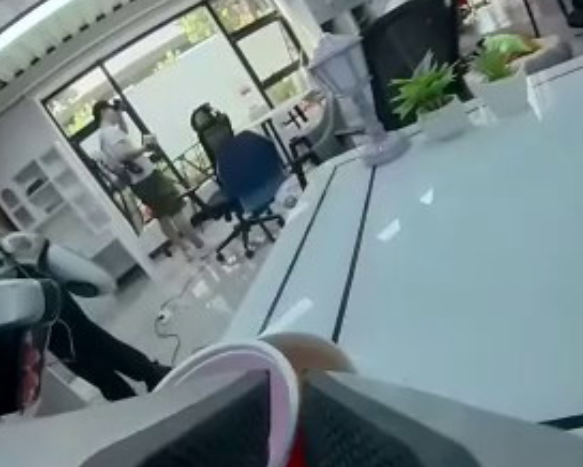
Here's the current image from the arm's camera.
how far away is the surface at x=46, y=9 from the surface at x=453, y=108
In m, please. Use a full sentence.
The Euclidean distance from the surface at x=453, y=108 to the surface at x=46, y=9 measures 2.95 meters.

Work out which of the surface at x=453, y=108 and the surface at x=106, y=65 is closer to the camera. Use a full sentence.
Of the surface at x=453, y=108 and the surface at x=106, y=65, the lower depth value goes to the surface at x=453, y=108.

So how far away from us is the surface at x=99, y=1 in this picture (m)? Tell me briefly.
The surface at x=99, y=1 sits 2.69 meters from the camera.

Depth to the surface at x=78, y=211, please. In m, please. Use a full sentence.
The z-distance from the camera to the surface at x=78, y=211 is 3.36 meters.

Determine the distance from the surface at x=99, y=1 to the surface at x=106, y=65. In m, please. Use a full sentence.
As the crow flies, the surface at x=99, y=1 to the surface at x=106, y=65 is 0.82 meters.

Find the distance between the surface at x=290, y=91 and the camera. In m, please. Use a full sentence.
As far as I can tell, the surface at x=290, y=91 is 4.12 meters from the camera.

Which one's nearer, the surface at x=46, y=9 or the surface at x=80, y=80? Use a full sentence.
In the comparison between the surface at x=46, y=9 and the surface at x=80, y=80, the closer to the camera is the surface at x=46, y=9.

